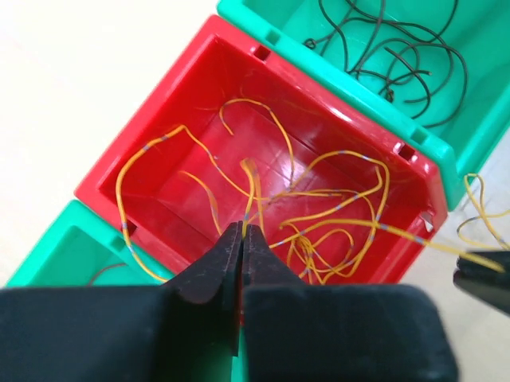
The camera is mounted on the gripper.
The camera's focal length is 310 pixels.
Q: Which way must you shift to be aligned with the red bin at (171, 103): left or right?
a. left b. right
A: a.
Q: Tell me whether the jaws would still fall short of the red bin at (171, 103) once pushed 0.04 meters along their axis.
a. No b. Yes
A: b.
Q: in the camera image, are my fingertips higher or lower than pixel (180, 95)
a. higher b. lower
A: b.
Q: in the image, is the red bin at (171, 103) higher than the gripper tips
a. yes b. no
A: a.
